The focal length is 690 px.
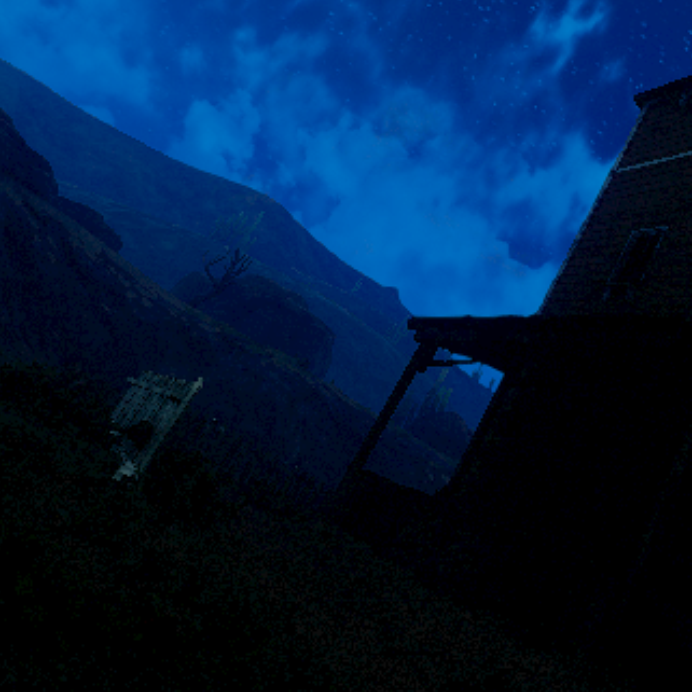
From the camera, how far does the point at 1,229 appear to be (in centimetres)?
2434

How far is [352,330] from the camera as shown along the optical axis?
67.1 meters

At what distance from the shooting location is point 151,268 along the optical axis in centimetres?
6674

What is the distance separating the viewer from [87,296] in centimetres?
2861

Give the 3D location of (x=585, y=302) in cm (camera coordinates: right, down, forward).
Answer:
(447, -79, 1219)

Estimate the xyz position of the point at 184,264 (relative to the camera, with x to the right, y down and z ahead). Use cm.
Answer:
(-1415, -761, 6775)

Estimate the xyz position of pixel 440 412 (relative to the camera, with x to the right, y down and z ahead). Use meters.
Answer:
(5.90, 4.00, 40.91)

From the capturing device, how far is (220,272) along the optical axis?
67.4m

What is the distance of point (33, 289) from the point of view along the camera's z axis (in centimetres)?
2576

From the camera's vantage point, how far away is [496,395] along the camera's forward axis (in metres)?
12.8

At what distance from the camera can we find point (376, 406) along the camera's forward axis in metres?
61.9

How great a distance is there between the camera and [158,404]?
26.3ft
